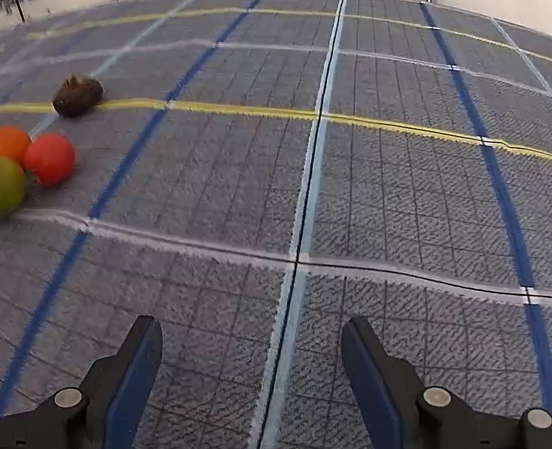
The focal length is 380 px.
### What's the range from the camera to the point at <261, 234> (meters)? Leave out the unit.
0.166

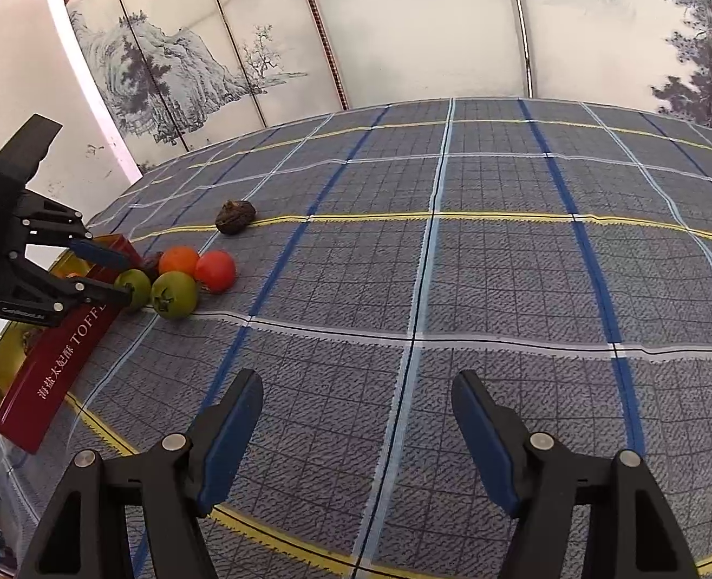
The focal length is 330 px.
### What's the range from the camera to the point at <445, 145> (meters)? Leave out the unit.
0.320

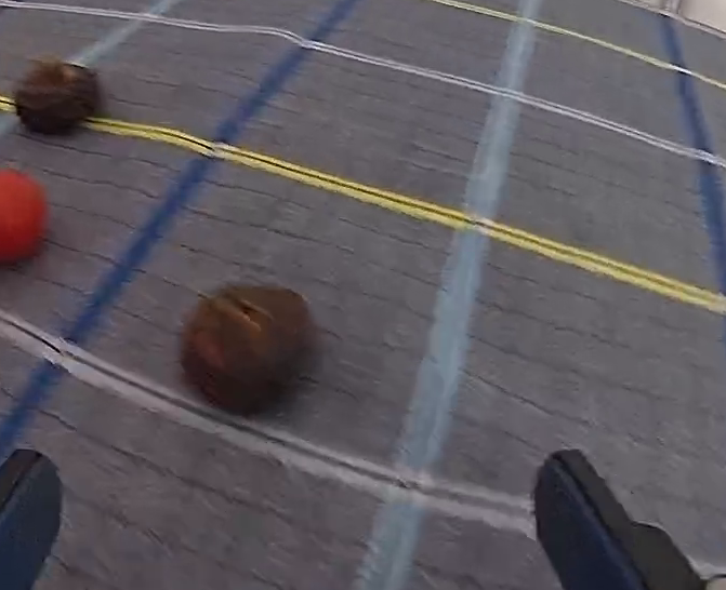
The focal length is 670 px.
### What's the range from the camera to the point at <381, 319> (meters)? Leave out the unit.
0.204

